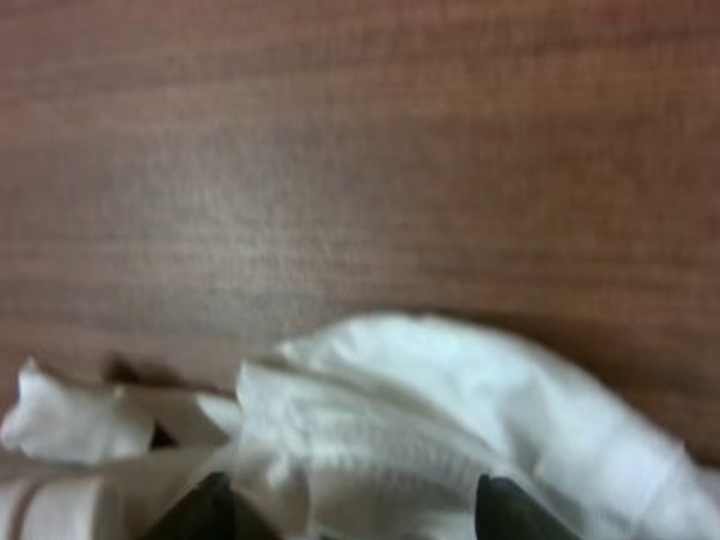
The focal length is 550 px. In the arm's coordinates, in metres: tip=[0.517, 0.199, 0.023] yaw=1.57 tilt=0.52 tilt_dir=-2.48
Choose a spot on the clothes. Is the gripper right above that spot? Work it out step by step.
Clothes: at (390, 418)
Going straight down, the gripper lands at: (383, 481)
Offset right in the picture ~ 0.000 m
Offset up in the picture ~ 0.010 m
Picture right, in the arm's axes = (cos(yaw), sin(yaw)) = (cos(1.57), sin(1.57)) = (0.001, 1.000)
Picture up, in the arm's axes = (-sin(yaw), cos(yaw)) = (-1.000, 0.001)
Move = offset right * picture right + offset up * picture up = 0.000 * (0.001, 1.000) + 0.010 * (-1.000, 0.001) = (-0.010, 0.000) m
Goal = tip + move = (0.517, 0.199) + (-0.010, 0.000) = (0.507, 0.199) m
Length of the move = sqrt((-0.010)**2 + 0.000**2) = 0.010 m
Lined up (within 0.02 m)? 0.010 < 0.02, so yes
